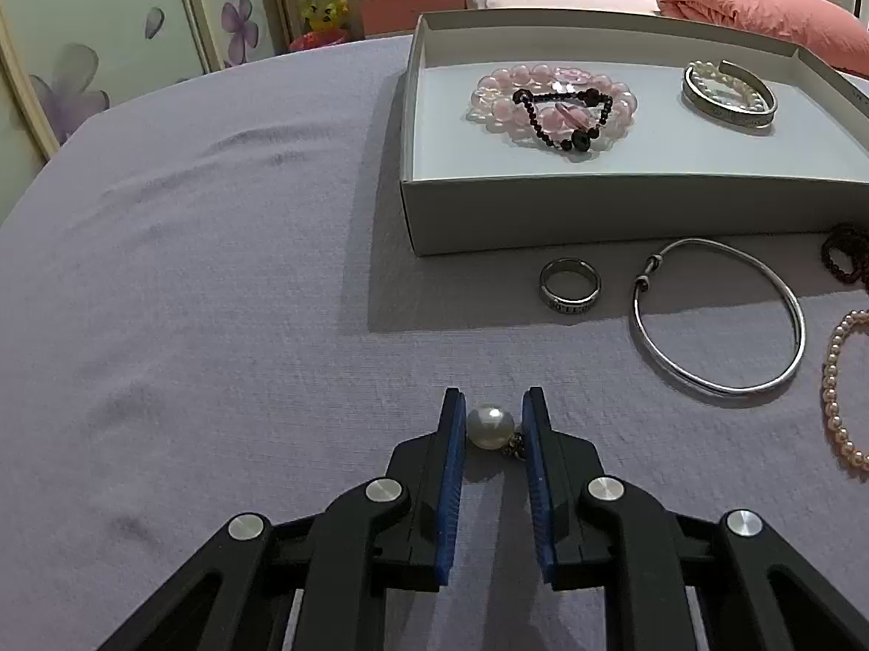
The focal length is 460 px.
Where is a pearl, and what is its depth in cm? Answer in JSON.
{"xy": [488, 424], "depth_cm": 11.5}
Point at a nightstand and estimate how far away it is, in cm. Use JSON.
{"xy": [383, 10], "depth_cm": 153.1}
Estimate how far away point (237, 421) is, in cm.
12.1
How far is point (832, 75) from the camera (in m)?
0.258
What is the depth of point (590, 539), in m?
0.065
